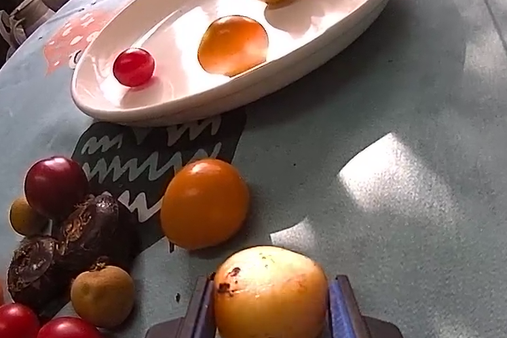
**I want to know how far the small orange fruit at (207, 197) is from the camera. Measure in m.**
It's about 0.161 m away.

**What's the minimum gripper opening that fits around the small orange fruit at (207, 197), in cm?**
The small orange fruit at (207, 197): about 3.6 cm.

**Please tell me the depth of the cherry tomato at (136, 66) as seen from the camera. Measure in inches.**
I'd estimate 10.7 in.

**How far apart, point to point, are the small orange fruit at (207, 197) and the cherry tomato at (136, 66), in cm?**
roughly 15.7 cm

